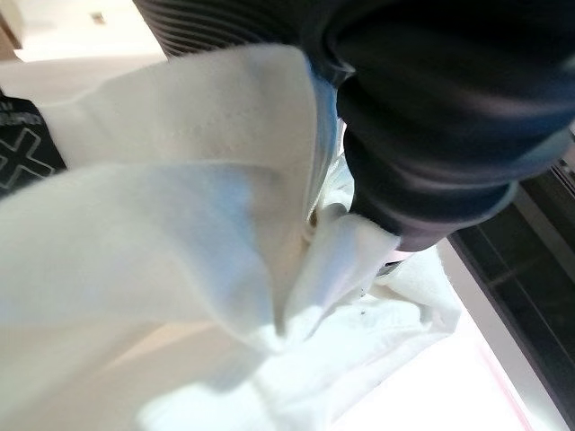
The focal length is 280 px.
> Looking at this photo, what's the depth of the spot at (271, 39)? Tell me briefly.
The distance from the camera to the spot at (271, 39) is 82 mm.
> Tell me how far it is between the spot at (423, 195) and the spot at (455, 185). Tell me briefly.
The 3D distance between the spot at (423, 195) and the spot at (455, 185) comes to 11 mm.
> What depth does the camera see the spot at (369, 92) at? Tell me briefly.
The spot at (369, 92) is at a depth of 57 mm.
